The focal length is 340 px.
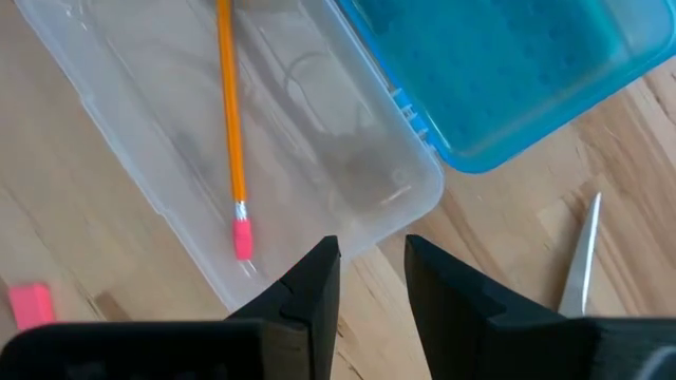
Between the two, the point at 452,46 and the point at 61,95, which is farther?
the point at 61,95

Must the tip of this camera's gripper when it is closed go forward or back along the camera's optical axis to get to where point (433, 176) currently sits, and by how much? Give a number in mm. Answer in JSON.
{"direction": "forward", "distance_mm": 93}

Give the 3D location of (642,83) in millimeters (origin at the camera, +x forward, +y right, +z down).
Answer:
(191, 168, -60)

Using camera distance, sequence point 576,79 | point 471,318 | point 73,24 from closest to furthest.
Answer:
point 471,318 → point 576,79 → point 73,24

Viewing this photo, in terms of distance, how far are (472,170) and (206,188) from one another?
0.16 m

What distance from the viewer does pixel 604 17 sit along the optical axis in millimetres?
186

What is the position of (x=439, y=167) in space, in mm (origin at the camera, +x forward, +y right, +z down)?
(202, 56, -14)

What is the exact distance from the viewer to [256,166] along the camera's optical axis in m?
0.21

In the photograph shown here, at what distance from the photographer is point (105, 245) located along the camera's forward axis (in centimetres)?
22.1

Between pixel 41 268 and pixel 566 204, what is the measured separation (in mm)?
336

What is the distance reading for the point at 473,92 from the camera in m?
0.20

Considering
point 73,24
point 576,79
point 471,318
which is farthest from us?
point 73,24

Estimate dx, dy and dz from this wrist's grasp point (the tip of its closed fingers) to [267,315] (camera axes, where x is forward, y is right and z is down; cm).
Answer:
(-5.0, -2.4, 0.3)

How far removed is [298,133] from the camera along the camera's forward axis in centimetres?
20.5

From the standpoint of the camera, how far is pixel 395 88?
19.8 cm

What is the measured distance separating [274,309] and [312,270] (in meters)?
0.02

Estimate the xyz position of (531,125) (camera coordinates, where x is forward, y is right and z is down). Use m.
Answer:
(0.192, 0.106, -0.037)

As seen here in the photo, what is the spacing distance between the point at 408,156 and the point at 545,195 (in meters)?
0.08

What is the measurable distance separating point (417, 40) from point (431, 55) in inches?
0.45

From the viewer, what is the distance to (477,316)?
6.1 centimetres

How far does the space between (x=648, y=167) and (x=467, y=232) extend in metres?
0.11

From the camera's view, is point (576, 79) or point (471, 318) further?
point (576, 79)

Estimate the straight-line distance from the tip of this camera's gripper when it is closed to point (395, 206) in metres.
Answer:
0.10

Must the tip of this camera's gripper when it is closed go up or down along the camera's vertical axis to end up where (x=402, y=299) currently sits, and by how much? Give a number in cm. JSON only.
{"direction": "down", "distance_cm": 4.9}

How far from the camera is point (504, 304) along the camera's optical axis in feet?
0.21

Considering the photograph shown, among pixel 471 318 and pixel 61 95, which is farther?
pixel 61 95

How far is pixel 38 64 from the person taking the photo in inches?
8.39
